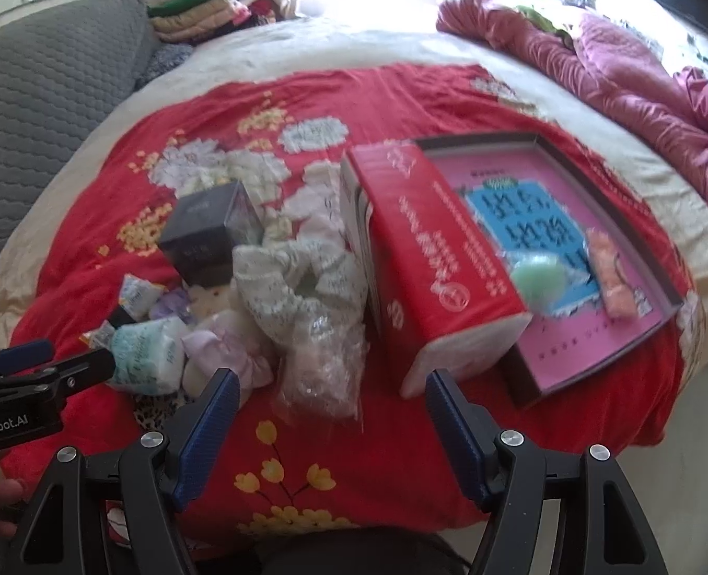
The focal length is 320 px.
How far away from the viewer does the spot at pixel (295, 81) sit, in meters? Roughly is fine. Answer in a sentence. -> The range from the camera to the spot at pixel (295, 81) is 0.56 m.
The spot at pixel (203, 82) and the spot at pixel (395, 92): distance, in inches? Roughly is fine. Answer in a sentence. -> The real-world distance between the spot at pixel (203, 82) and the spot at pixel (395, 92) is approximately 23 in.
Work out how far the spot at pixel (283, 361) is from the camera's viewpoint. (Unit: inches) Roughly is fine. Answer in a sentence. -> In camera coordinates, the spot at pixel (283, 361) has a depth of 9 in.
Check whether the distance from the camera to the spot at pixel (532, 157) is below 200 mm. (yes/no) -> no
